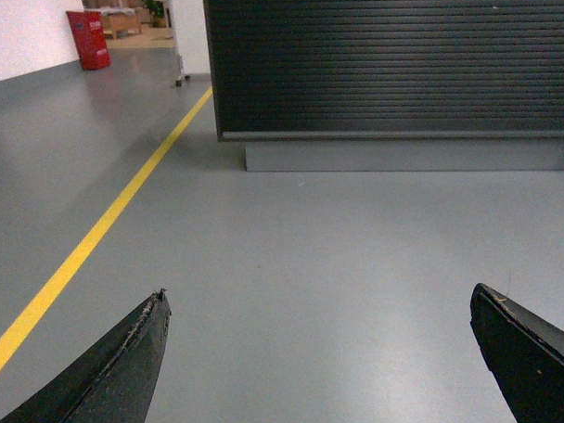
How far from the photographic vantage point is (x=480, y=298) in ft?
0.311

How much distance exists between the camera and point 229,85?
1376 mm

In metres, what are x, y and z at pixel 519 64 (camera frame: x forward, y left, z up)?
(1.249, -0.798, 0.496)

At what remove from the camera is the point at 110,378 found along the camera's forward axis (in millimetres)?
73

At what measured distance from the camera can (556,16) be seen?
117.0cm

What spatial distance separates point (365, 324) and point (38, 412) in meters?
0.862

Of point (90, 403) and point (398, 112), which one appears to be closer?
point (90, 403)

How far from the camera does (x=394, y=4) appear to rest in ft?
3.936

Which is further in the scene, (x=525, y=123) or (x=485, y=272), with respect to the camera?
(x=525, y=123)

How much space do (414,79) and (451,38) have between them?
0.165 metres

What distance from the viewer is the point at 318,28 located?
1246mm

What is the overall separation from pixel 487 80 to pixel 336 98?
0.518 metres

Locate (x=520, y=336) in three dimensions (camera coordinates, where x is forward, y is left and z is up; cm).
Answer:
(7.9, -5.1, -2.7)

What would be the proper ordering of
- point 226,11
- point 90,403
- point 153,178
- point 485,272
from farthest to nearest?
point 153,178
point 226,11
point 485,272
point 90,403

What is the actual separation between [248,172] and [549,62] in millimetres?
1153

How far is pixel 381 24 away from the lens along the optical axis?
1231 mm

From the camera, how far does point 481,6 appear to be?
116.5 centimetres
